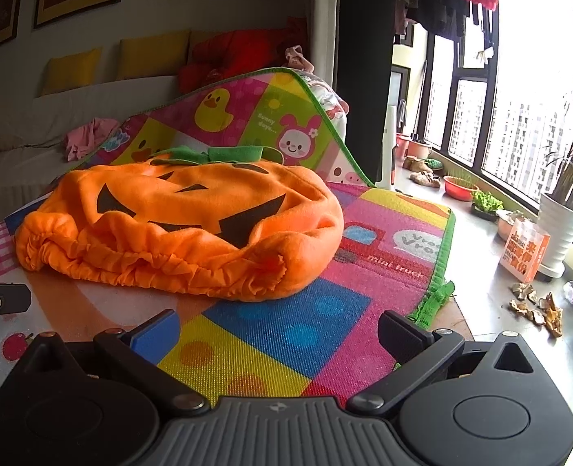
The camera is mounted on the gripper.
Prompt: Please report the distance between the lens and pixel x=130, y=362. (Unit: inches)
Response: That's 2.7 in.

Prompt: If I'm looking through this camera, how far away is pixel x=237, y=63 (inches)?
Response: Approximately 39.9 in.

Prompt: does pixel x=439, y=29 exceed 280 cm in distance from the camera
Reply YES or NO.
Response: NO

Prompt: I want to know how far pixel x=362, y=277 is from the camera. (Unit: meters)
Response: Estimated at 0.268 m.

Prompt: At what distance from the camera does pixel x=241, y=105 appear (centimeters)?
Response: About 67.3 cm.

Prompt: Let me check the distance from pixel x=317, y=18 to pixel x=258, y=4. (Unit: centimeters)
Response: Close to 56.5 cm.

